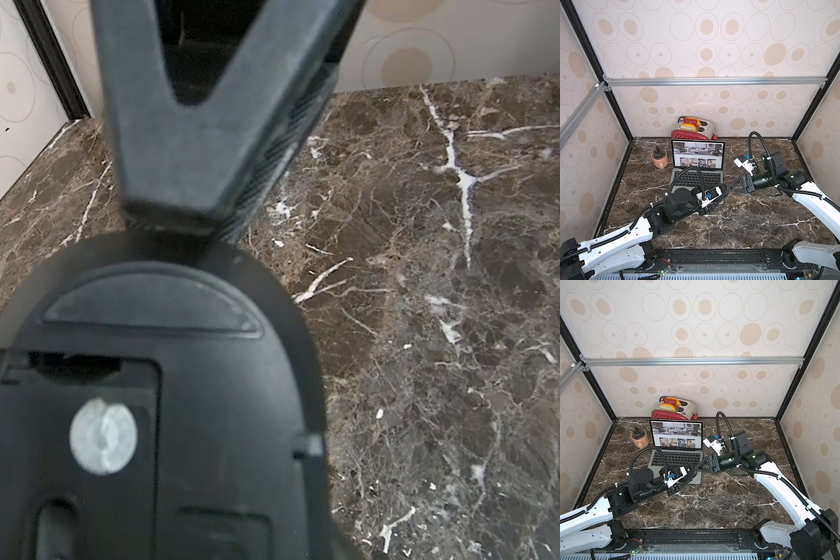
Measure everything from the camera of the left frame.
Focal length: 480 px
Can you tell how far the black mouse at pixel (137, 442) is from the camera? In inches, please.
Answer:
2.6
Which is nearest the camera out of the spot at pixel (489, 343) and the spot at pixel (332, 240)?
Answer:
spot at pixel (489, 343)
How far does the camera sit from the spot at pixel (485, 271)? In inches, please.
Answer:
16.9
